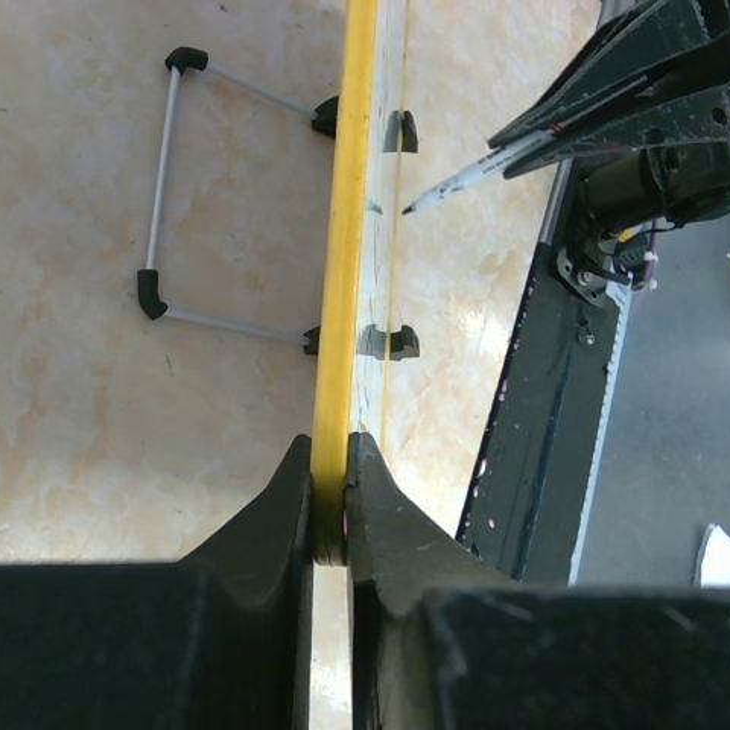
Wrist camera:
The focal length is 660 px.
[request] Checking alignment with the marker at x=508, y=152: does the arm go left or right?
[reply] right
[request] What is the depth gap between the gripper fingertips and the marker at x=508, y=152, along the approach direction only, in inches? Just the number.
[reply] 7.9
